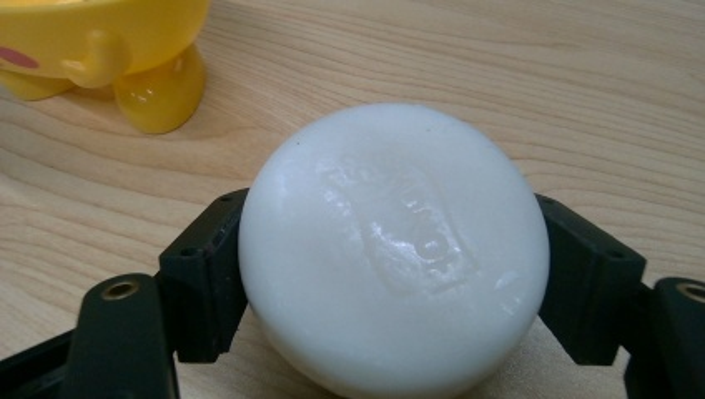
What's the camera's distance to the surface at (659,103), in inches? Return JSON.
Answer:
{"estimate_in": 5.6}
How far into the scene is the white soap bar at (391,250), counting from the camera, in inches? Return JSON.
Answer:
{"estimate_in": 2.4}
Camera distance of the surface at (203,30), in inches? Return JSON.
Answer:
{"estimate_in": 6.6}
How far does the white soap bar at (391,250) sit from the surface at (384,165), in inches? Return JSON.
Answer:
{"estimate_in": 0.6}
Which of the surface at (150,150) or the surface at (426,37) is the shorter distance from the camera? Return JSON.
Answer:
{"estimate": "surface at (150,150)"}
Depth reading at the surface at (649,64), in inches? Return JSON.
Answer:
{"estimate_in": 6.0}
